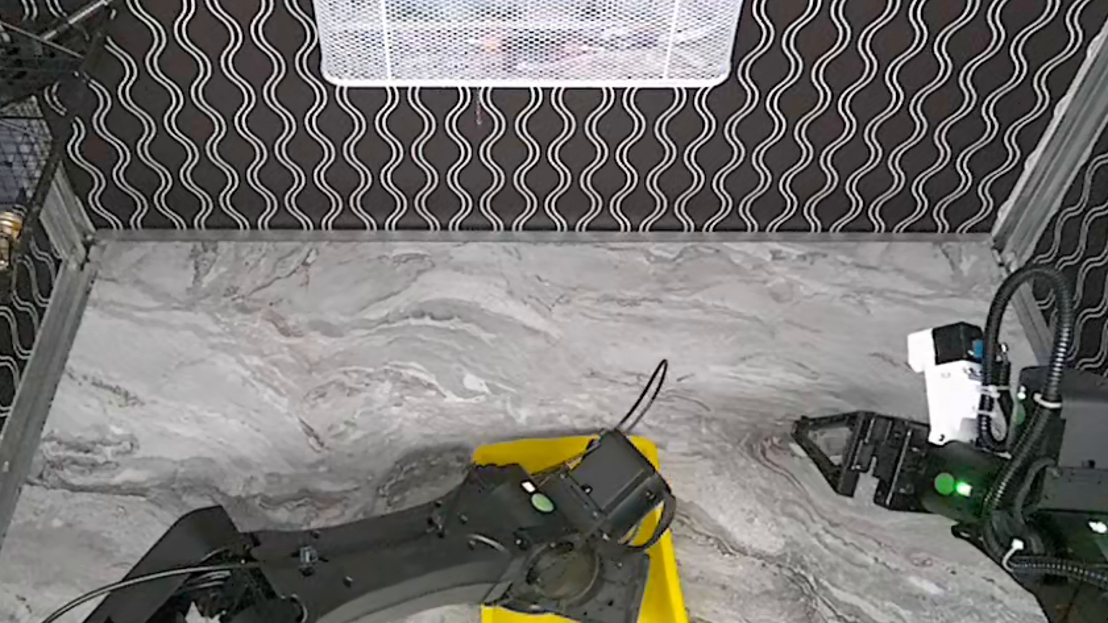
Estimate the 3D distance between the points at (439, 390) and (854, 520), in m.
0.450
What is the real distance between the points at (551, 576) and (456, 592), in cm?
8.2
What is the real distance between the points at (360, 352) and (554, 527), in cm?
53.3
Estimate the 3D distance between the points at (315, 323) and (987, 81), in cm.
80.8
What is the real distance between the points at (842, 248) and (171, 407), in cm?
82.4
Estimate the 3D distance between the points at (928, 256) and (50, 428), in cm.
104.9
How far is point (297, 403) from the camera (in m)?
1.078
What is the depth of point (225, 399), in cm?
107.8
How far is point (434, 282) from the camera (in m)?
1.197
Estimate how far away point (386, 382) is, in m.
1.089
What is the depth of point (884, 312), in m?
1.167
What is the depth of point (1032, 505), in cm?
62.9
